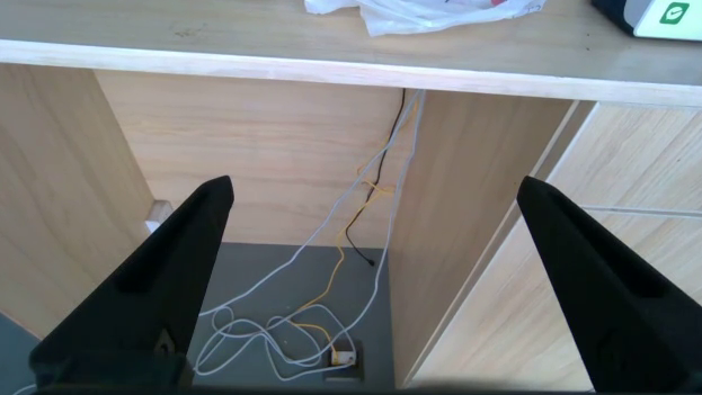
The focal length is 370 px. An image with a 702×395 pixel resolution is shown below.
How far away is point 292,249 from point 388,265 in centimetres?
32.3

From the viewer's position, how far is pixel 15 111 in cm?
64.5

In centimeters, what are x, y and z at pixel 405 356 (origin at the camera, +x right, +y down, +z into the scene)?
(13.4, 39.4, 92.6)

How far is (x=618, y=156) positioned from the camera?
1.086 ft

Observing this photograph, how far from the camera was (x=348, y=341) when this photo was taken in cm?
107.6

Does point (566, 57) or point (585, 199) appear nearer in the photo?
point (566, 57)

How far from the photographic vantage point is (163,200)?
113.1cm

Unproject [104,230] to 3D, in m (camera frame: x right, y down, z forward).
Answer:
(-0.588, 0.078, 0.892)

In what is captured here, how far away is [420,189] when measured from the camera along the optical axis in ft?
2.785

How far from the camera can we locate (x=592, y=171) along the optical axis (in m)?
0.345

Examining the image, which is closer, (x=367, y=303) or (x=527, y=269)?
(x=527, y=269)

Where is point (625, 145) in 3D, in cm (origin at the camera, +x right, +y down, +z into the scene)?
(23.7, -4.5, 32.2)

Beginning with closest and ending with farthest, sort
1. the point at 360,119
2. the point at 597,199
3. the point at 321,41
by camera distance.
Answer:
the point at 321,41
the point at 597,199
the point at 360,119

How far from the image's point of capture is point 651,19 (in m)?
0.322

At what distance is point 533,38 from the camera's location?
1.053 ft

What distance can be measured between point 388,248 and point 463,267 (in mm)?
666

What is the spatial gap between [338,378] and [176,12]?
0.968 m

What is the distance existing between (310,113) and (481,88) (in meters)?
0.658

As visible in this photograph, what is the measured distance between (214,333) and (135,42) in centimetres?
98.8

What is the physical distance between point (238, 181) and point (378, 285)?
533 millimetres

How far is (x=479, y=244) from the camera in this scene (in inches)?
20.08

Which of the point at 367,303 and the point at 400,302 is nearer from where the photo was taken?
the point at 400,302

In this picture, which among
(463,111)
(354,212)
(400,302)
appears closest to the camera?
(463,111)
